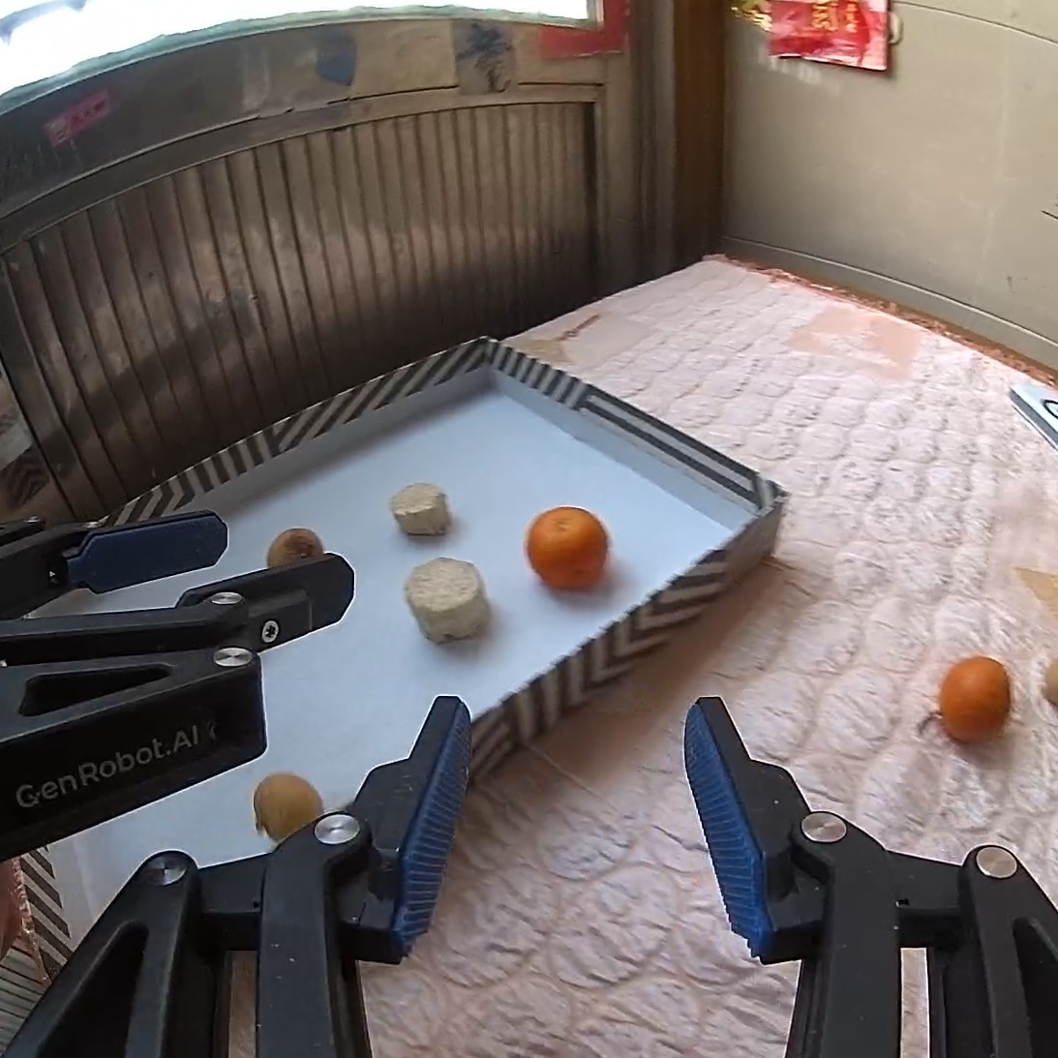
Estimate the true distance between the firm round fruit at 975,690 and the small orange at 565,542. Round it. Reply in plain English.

Around 0.17 m, point to point.

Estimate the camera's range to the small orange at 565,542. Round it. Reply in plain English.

The depth is 0.23 m.

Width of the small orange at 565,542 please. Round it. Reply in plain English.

About 0.03 m.

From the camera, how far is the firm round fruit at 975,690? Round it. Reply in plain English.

I'd say 0.17 m.

